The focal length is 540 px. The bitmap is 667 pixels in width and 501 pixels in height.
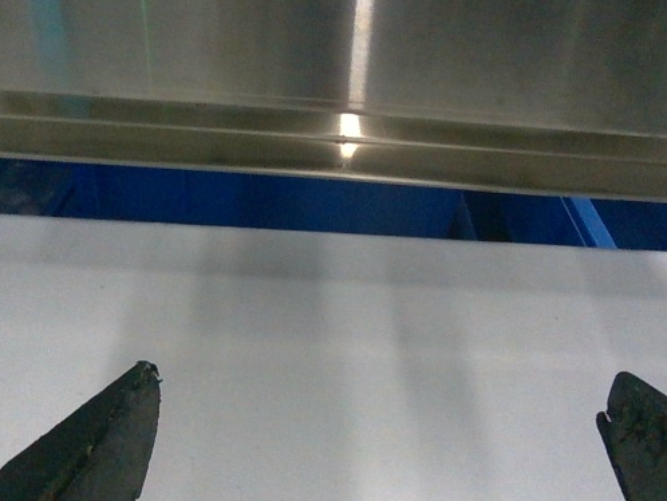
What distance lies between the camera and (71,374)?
0.835ft

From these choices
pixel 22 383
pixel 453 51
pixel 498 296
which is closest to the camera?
pixel 453 51

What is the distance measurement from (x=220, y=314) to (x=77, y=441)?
0.689 ft

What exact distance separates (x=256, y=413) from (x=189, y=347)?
0.164ft

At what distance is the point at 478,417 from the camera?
0.840 ft

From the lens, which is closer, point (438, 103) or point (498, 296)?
point (438, 103)

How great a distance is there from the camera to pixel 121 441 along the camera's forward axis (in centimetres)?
8.2

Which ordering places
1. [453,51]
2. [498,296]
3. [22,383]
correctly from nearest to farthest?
[453,51] → [22,383] → [498,296]

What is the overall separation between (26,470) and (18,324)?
0.233 metres

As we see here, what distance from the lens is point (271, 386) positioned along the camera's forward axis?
0.258 metres

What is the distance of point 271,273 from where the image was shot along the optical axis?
0.306m

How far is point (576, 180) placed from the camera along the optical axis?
0.250m

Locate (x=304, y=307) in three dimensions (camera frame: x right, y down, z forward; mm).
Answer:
(-15, 31, 291)

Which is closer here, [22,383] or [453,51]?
[453,51]

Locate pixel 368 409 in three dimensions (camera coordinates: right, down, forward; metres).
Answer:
(0.017, 0.076, 0.254)

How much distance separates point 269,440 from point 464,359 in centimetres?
10.7

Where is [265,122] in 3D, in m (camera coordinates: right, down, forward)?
(-0.029, -0.055, 0.230)

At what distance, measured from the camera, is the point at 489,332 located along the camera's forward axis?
0.290m

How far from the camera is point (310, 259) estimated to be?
0.316 meters

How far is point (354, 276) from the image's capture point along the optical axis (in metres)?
0.309

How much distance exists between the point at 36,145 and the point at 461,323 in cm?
22.7

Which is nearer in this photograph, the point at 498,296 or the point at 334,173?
the point at 334,173

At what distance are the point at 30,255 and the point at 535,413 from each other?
0.283 m
